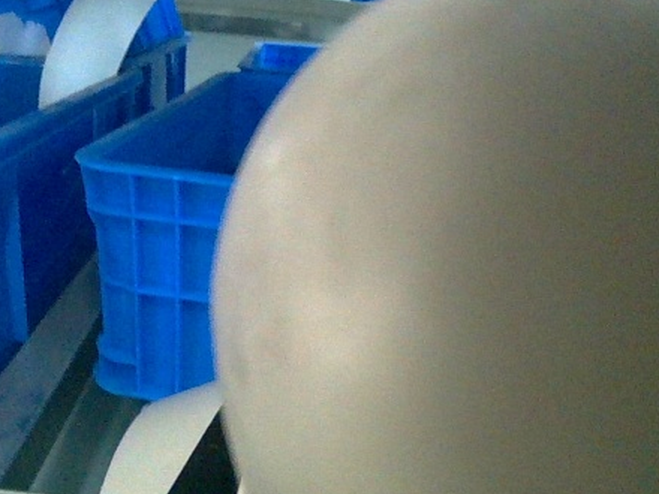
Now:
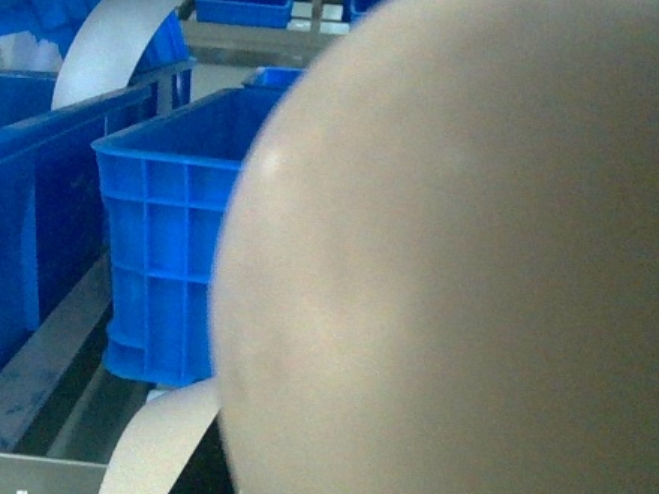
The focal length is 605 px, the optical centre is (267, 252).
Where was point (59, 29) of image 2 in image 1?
[45, 10]
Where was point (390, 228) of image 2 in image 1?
moved
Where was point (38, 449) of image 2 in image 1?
[26, 479]
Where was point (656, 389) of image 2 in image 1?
on the gripper
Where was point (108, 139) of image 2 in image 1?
[94, 149]
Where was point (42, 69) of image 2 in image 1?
[29, 53]
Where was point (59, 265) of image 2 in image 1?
[47, 273]
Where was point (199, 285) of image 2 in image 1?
[192, 302]
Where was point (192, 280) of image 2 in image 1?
[184, 297]
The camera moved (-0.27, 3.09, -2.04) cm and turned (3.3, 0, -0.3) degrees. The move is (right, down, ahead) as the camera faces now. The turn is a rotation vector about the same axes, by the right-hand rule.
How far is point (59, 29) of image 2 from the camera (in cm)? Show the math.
In image 1: (45, 10)
Lens distortion: small
Without the rotation = (45, 10) rotated by (-3.3, 0, 0.3) degrees = (51, 48)
Parallax in y = 48 - 29 = 19 px
Pixels from centre = 48 - 252 = -204 px
Depth = (focal length * move down - pixels from centre * move ahead) / parallax = (605 * 3.09 - (-204) * (-2.04)) / 19 = (1869.45 - 416.16) / 19 = 1453.29 / 19 = 76.5 cm
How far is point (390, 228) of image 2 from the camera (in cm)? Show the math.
In image 1: it moved, so can't triangulate
Depth by eye ≈ 5.4 cm
